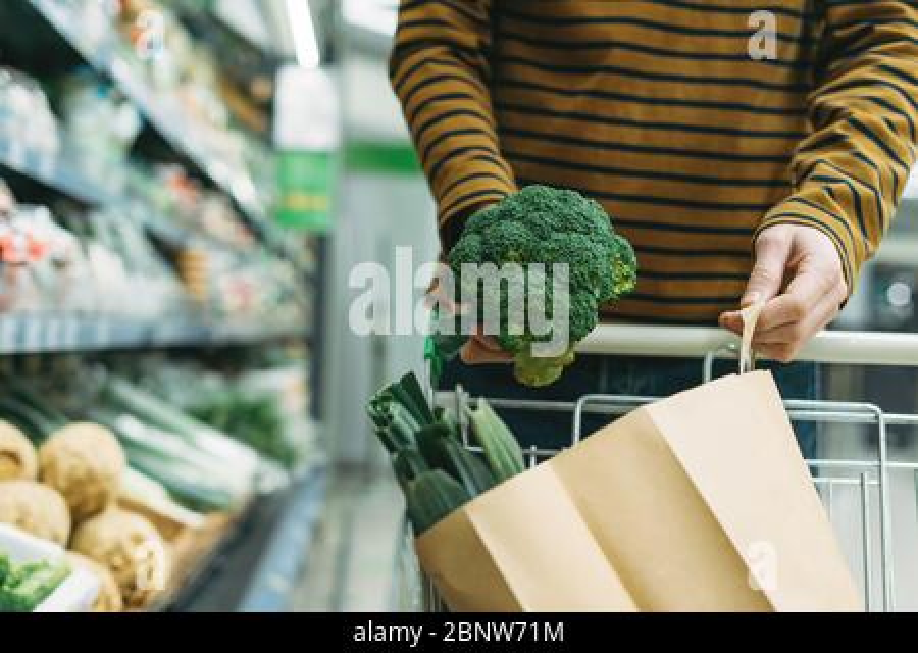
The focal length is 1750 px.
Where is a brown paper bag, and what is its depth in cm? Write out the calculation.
Location: (653, 519)
Edge pixels: (421, 556), (817, 494)
Span in the image = √((817 − 421)² + (556 − 494)²) = 401 px
Physical span ≈ 30.0 cm
Depth = focal length × physical span ÷ span in the image = 1750 × 30.0 ÷ 401 = 130.9 cm
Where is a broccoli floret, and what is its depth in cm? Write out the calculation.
Location: (547, 245)
Edge pixels: (535, 186), (559, 376)
Span in the image = √((559 − 535)² + (376 − 186)²) = 192 px
Physical span ≈ 16.0 cm
Depth = focal length × physical span ÷ span in the image = 1750 × 16.0 ÷ 192 = 145.8 cm
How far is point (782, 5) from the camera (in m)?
1.812
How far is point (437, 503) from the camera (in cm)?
132.9
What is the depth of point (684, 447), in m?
1.313
